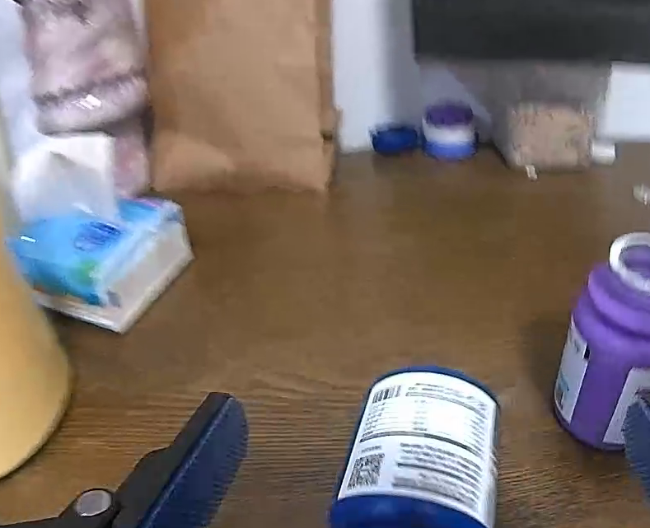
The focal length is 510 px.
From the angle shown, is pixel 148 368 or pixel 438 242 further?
pixel 438 242

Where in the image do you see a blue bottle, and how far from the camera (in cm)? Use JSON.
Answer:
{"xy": [416, 495], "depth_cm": 15.5}

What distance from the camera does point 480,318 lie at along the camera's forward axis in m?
0.318

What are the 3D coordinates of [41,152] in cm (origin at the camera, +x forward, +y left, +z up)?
(33.1, 21.6, 7.9)

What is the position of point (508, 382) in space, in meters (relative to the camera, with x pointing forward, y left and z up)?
(0.268, -0.102, -0.068)

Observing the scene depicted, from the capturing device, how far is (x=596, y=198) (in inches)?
16.97

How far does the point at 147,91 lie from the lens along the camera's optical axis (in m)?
0.507

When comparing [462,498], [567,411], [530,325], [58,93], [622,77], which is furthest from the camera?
[622,77]

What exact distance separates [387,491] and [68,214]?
32.3cm

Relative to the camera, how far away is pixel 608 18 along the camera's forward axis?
361 mm

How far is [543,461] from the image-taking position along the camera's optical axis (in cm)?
22.1

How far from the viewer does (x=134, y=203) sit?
38.7 cm

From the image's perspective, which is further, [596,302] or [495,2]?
[495,2]

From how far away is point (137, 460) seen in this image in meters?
0.255

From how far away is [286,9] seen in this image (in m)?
0.434

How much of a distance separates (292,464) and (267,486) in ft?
0.059

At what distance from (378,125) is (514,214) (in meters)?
0.223

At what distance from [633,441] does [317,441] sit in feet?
0.609
